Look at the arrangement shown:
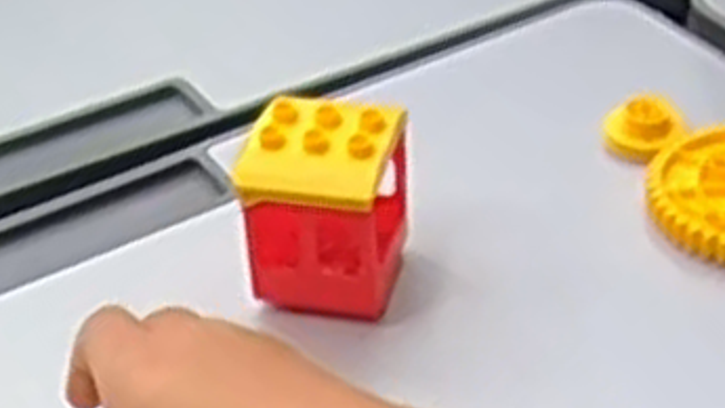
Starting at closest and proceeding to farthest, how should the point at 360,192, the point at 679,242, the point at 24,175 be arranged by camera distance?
the point at 360,192
the point at 679,242
the point at 24,175

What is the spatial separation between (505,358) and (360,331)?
0.173 feet

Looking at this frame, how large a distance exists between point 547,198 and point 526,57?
0.107 metres

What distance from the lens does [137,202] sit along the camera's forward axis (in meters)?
0.616

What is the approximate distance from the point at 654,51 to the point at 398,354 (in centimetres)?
23.3

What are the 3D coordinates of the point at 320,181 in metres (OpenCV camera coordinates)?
(-0.014, -0.007, 0.508)

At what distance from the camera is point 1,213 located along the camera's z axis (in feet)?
2.055

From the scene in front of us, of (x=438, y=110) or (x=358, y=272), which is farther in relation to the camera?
(x=438, y=110)

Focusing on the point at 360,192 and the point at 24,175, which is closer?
the point at 360,192

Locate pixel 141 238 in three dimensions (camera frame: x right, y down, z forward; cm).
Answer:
(-8.9, 1.4, 59.5)

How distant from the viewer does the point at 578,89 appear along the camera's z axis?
2.183 ft

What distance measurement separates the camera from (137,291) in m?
0.574

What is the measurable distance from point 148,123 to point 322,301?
0.164 meters

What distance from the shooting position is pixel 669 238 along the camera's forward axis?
0.570m

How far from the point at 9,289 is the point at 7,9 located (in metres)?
0.370

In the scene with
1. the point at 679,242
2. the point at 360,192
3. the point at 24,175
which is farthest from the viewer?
the point at 24,175

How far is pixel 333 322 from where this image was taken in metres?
0.539

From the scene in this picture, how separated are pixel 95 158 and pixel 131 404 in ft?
0.834

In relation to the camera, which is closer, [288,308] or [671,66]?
[288,308]

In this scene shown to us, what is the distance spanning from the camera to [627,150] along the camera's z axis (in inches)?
24.07

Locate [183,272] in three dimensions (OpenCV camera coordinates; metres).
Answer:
(-0.070, 0.027, 0.576)

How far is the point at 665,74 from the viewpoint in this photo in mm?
675

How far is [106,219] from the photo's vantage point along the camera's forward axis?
0.613 meters
